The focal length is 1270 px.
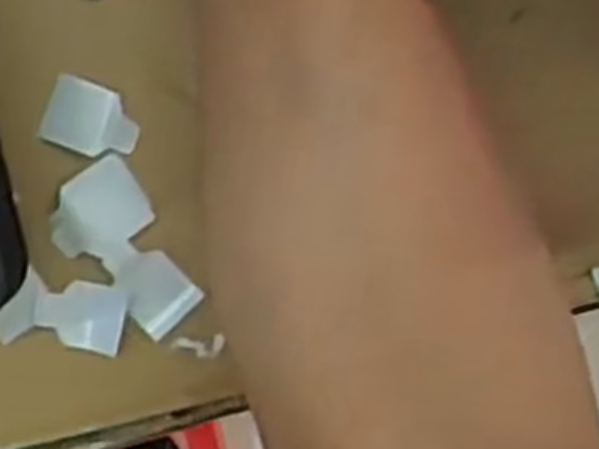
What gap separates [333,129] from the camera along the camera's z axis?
276 millimetres

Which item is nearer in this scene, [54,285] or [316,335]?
[316,335]

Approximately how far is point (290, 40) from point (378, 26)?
1.9 centimetres

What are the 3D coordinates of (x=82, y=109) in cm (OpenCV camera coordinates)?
(-5.6, -3.0, 32.7)

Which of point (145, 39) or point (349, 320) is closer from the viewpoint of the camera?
point (349, 320)

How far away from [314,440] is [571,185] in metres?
0.100

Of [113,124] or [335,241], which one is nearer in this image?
[335,241]

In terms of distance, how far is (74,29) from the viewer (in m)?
0.325

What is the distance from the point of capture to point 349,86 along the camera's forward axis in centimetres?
27.5

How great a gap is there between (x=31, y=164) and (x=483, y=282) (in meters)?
0.127

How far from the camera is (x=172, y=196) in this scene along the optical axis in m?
0.331

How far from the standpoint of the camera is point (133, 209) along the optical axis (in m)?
0.330

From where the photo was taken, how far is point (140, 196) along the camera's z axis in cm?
33.0

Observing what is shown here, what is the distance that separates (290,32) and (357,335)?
0.067m

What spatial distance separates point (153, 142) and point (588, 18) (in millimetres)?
118

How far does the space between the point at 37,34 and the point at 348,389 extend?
12.2cm

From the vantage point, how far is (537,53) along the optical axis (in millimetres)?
336

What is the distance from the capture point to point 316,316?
284mm

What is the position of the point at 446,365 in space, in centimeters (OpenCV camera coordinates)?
(3.1, 3.0, 26.8)

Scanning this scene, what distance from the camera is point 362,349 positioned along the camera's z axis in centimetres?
27.8

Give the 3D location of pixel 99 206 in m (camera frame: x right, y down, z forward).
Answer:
(-0.052, -0.005, 0.330)
